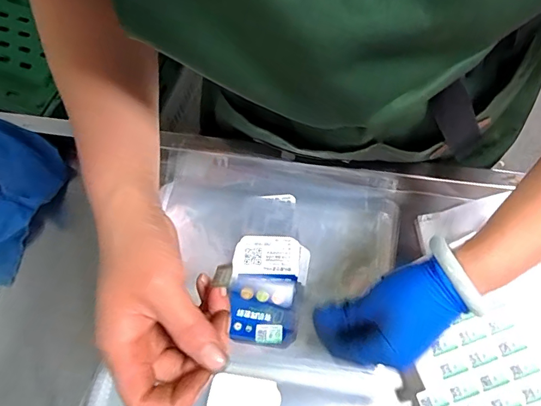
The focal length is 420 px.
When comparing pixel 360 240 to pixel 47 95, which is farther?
pixel 47 95

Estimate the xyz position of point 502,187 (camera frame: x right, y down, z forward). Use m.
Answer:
(0.255, -0.018, 0.445)

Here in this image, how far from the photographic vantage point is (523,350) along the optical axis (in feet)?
1.222

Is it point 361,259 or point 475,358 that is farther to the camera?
point 361,259

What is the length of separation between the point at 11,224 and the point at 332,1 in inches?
16.75

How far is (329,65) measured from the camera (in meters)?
0.220

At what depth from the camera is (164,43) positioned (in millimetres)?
237

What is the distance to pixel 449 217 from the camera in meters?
0.470

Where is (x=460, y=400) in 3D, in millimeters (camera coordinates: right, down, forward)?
(171, 176, 375)

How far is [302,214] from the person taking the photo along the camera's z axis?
1.565ft

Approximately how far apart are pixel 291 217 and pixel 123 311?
0.806ft

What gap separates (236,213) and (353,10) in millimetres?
310

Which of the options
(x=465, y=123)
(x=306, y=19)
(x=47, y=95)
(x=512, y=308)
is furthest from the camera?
(x=47, y=95)

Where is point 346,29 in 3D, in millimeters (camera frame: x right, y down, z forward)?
(38, -86, 204)

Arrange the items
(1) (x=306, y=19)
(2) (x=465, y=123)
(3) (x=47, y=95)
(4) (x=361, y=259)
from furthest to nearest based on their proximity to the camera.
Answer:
(3) (x=47, y=95) > (4) (x=361, y=259) > (2) (x=465, y=123) > (1) (x=306, y=19)

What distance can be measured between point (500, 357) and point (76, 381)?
1.310 ft

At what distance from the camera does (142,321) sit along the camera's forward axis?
26.7 centimetres

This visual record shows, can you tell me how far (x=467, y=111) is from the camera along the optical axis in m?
0.337

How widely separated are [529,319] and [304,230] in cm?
23.4

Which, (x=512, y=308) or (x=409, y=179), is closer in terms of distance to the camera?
(x=512, y=308)

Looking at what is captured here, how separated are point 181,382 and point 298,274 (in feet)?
0.658

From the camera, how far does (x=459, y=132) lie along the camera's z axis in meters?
0.350

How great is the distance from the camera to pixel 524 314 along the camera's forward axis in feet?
1.259
